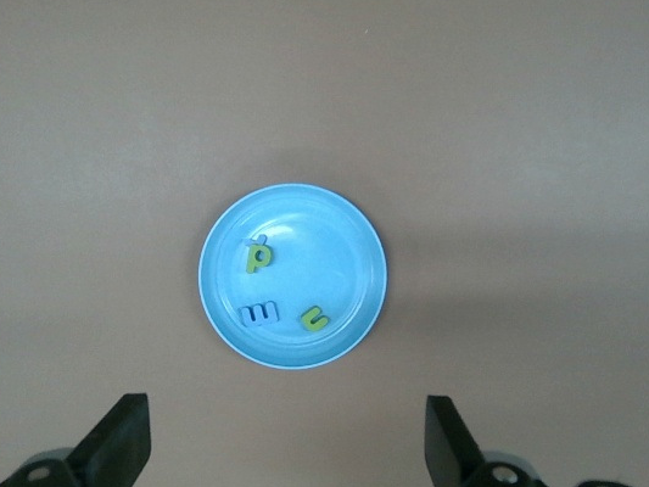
Prompt: What's the depth of point (459,229) in this frame? Give it in cm.
Response: 53.2 cm.

Prompt: Guess how far point (549,171) is from the lens. Give it in cm.
Response: 53.2 cm.

Prompt: depth from camera for point (55,127)
Give it in cm.
Response: 49.9 cm.

